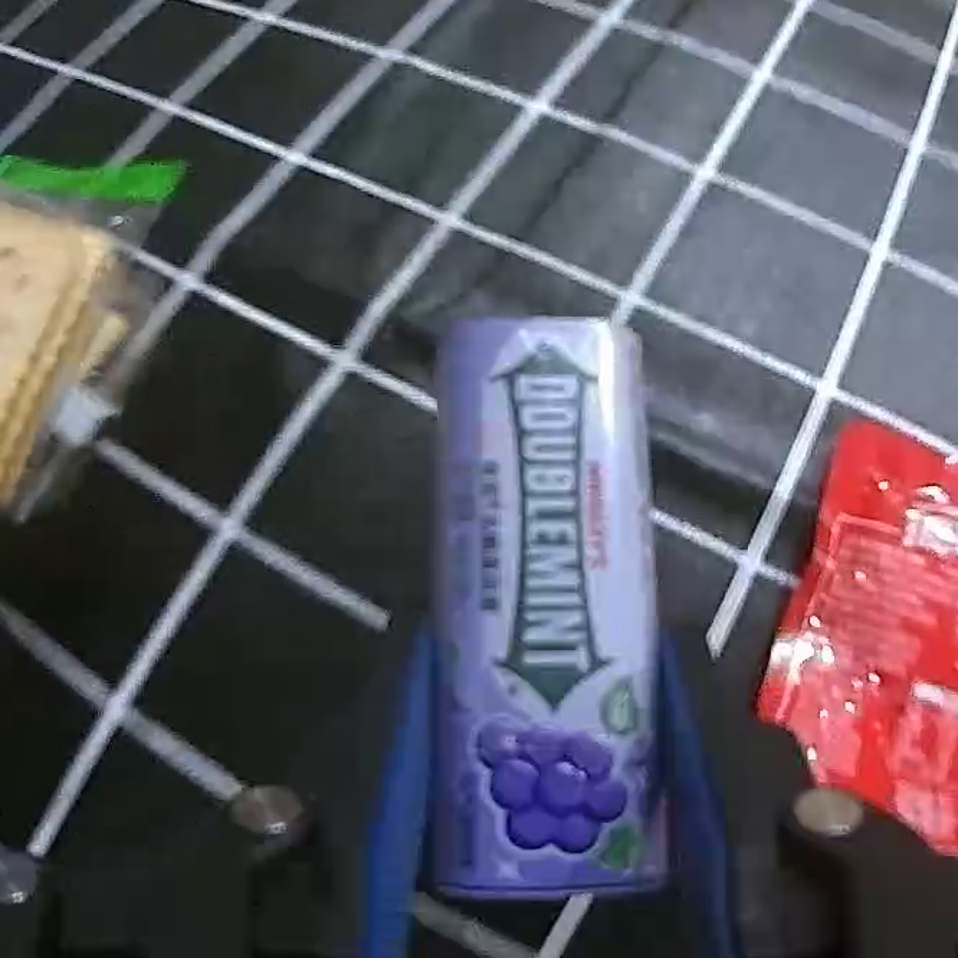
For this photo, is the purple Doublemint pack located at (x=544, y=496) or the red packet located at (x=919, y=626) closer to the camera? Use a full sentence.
Checking the purple Doublemint pack located at (x=544, y=496) against the red packet located at (x=919, y=626), the one with less depth is the purple Doublemint pack.
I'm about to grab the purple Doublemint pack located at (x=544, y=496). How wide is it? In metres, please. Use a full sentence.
From the image, the width of the purple Doublemint pack located at (x=544, y=496) is estimated at 0.028 meters.
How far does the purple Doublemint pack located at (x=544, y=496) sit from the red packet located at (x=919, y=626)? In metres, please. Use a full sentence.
Between the red packet located at (x=919, y=626) and the purple Doublemint pack located at (x=544, y=496), the distance is 0.103 meters.
